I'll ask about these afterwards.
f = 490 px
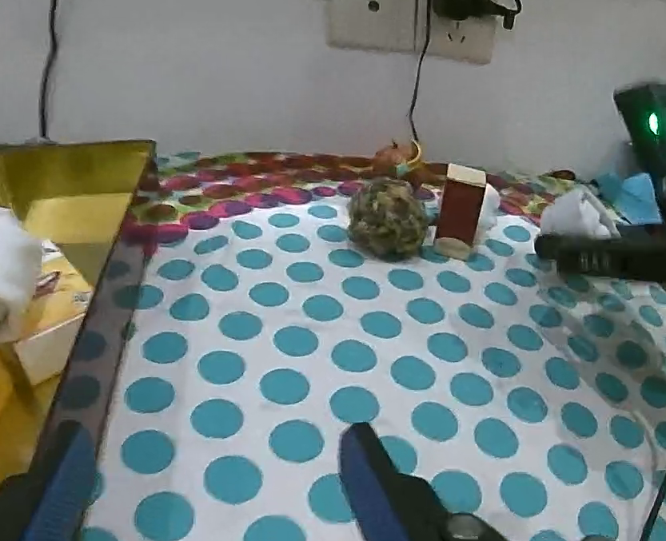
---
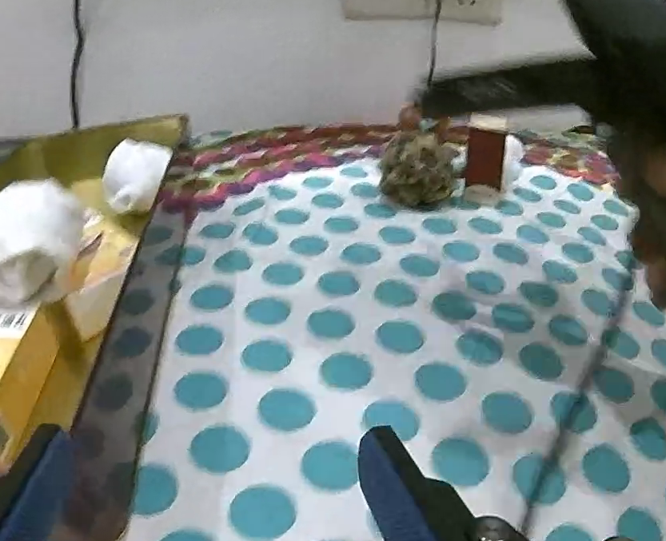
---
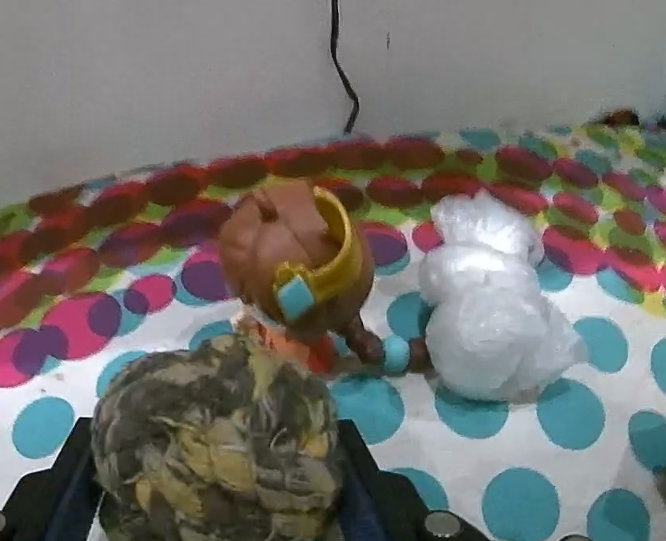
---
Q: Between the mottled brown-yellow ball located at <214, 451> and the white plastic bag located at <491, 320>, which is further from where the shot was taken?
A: the white plastic bag
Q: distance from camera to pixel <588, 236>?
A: 0.201 m
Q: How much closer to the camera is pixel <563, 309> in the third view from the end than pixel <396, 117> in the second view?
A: 0.196 m
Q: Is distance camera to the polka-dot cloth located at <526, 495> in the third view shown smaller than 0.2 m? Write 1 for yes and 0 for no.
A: 1
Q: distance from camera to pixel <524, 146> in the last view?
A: 0.254 m
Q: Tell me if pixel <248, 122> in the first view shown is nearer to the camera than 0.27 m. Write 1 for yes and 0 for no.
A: 0
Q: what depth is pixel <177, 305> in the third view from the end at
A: 0.280 m
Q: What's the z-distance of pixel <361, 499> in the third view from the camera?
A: 0.086 m
